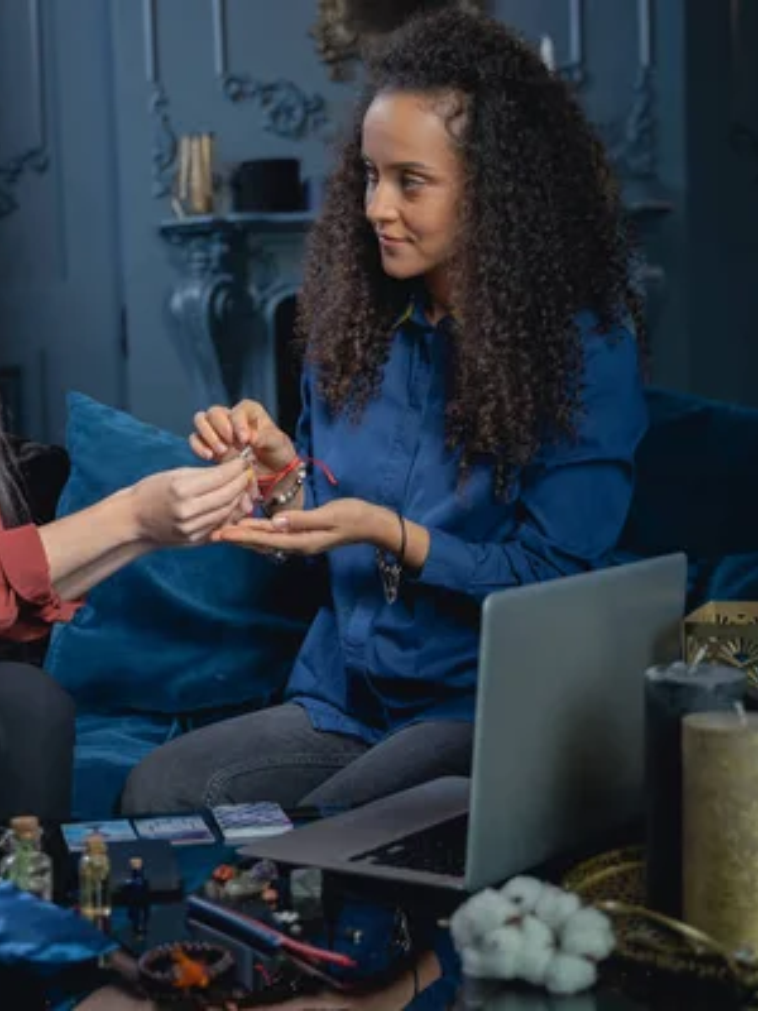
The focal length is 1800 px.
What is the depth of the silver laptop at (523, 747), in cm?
146.3
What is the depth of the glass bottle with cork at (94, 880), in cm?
151.9
